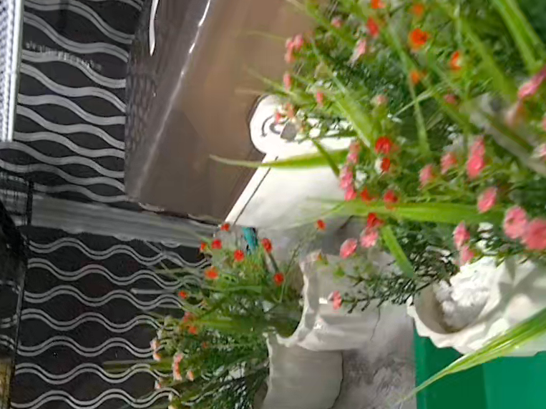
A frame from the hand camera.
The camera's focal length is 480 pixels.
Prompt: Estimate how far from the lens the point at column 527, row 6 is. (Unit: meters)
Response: 0.163 m

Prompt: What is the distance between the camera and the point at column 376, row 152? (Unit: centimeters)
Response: 23.1 cm

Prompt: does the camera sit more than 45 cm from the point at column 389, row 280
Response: Nope

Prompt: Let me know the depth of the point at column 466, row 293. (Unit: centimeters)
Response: 28.1 cm

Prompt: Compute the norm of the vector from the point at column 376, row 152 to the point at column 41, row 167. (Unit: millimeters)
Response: 789 mm

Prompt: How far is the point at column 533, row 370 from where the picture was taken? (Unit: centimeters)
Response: 28.3 cm

